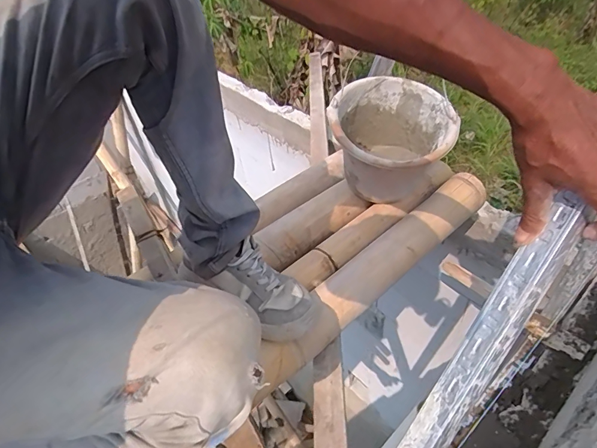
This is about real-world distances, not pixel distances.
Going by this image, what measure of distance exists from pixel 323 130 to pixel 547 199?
0.936 meters

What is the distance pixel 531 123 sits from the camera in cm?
28.6

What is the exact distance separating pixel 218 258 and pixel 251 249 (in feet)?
0.186

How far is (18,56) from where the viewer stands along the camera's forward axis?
0.399 meters

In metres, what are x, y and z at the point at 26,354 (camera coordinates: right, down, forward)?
(-0.204, 0.099, 0.320)

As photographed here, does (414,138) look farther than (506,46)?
Yes

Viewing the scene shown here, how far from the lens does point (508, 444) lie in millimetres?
587

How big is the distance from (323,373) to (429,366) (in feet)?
3.506

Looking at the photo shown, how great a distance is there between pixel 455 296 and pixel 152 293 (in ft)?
3.527

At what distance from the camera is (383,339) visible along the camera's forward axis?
1755 mm

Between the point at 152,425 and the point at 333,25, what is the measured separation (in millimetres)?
331

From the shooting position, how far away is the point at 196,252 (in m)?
0.611

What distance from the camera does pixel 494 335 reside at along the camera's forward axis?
1.170 feet

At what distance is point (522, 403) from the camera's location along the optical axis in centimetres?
64.8

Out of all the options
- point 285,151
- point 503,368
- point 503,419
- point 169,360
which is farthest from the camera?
point 285,151

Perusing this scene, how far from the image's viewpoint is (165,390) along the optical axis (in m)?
0.314

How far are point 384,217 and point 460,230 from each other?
36.9cm

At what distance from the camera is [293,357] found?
2.016ft

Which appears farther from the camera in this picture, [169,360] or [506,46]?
[169,360]

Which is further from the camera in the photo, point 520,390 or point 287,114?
point 287,114

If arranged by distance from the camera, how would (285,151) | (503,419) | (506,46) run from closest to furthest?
(506,46) < (503,419) < (285,151)

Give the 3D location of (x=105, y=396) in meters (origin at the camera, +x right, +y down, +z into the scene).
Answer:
(-0.143, 0.129, 0.311)

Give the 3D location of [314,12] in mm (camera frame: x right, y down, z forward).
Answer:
(12, -150, 282)
